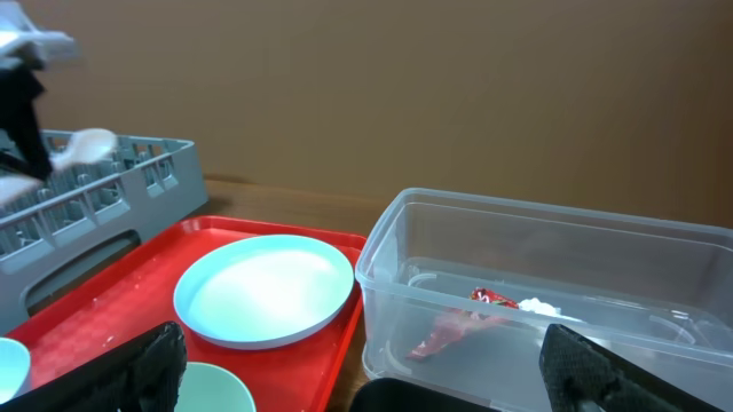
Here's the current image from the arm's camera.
Depth reading at the surface at (x=370, y=127)? A rough figure will do.
Answer: The camera is 60 cm from the surface at (x=370, y=127).
Depth reading at the surface at (x=424, y=390)? A rough figure will do.
Answer: The camera is 24 cm from the surface at (x=424, y=390).
Depth reading at the surface at (x=622, y=85)? A rough figure will do.
Answer: The camera is 48 cm from the surface at (x=622, y=85).
Depth reading at the surface at (x=424, y=208)? A rough figure will do.
Answer: The camera is 40 cm from the surface at (x=424, y=208).
Depth reading at the surface at (x=107, y=331)? A rough figure will do.
Answer: The camera is 35 cm from the surface at (x=107, y=331).
Depth reading at the surface at (x=50, y=324)? A rough figure will do.
Answer: The camera is 35 cm from the surface at (x=50, y=324).
Say the depth of the surface at (x=255, y=369). A rough figure will do.
Answer: I'd estimate 31 cm.
Any idea how far the surface at (x=622, y=85) is from the surface at (x=50, y=324)? A rough figure will do.
Answer: ~70 cm
